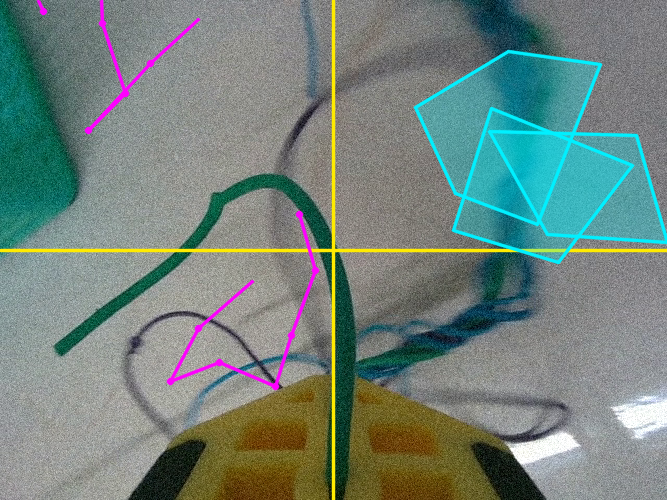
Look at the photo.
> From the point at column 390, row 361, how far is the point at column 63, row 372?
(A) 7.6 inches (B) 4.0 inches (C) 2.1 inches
A
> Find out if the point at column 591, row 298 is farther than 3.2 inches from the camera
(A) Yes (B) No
A
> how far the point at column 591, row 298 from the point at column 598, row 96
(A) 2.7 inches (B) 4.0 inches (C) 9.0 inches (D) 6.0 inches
A
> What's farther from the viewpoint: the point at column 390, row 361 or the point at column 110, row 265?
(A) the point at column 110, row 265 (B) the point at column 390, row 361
A
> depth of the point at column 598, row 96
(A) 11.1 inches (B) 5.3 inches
B
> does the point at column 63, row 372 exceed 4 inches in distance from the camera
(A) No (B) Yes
B
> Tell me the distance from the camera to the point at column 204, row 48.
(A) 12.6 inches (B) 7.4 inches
B
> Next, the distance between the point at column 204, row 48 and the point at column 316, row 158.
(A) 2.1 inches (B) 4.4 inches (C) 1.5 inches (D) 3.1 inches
D
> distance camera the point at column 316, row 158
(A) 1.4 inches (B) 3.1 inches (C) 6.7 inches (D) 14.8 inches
C
